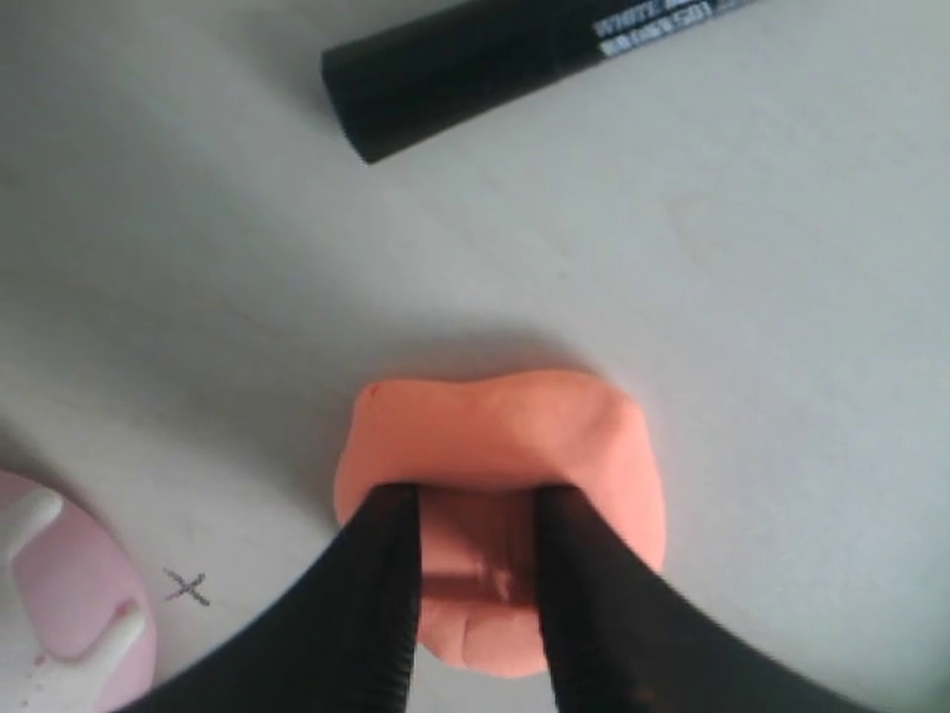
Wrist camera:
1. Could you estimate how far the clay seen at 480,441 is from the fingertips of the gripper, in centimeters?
1.8 cm
